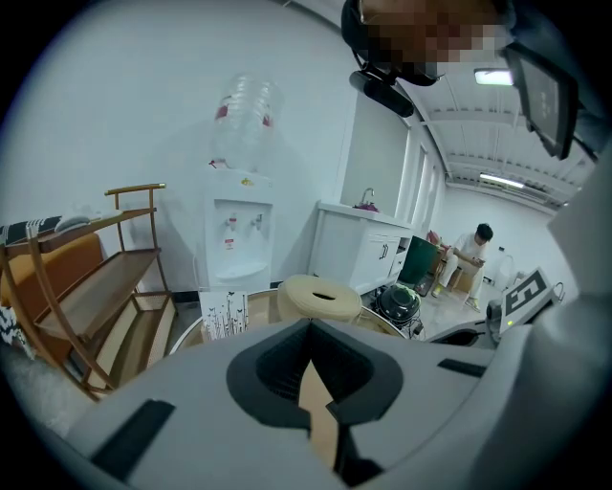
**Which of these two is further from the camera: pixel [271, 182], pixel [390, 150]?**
pixel [390, 150]

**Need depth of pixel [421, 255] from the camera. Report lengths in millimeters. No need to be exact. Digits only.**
1521

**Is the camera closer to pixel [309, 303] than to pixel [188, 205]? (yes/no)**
Yes

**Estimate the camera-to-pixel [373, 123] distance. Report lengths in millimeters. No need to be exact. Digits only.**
1263

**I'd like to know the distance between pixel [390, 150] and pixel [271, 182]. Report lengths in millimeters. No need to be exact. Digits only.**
1880

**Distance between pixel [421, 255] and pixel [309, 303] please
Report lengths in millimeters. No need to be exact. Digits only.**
1836

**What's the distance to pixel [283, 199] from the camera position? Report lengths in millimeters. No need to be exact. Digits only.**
986

